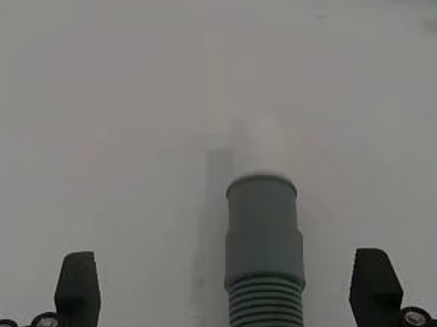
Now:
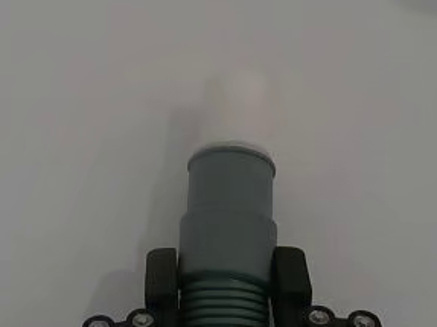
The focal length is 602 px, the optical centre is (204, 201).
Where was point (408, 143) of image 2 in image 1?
[364, 157]
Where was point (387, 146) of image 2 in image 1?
[347, 162]
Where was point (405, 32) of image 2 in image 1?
[357, 67]
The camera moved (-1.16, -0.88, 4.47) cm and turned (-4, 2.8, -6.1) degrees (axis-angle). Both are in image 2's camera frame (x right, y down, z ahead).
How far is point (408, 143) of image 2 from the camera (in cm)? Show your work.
Same point in image 1: (364, 157)
Lens distortion: small
With the camera's turn undone = (364, 157) rotated by (4, -2.8, 6.1) degrees = (340, 131)
Parallax in x = 340 - 408 = -68 px
Pixels from centre = 340 - 204 = 136 px
Depth = (focal length · move right - pixels from centre · move ahead) / parallax = (602 · (-1.16) - 136 · 4.47) / (-68) = (-698.32 - 607.92) / (-68) = -1306.24 / (-68) = 19.2 cm
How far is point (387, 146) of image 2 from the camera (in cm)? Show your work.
Same point in image 1: (347, 162)
Lens distortion: small
With the camera's turn undone = (347, 162) rotated by (4, -2.8, 6.1) degrees = (323, 134)
Parallax in x = 323 - 387 = -64 px
Pixels from centre = 323 - 204 = 119 px
Depth = (focal length · move right - pixels from centre · move ahead) / parallax = (602 · (-1.16) - 119 · 4.47) / (-64) = (-698.32 - 531.93) / (-64) = -1230.25 / (-64) = 19.2 cm
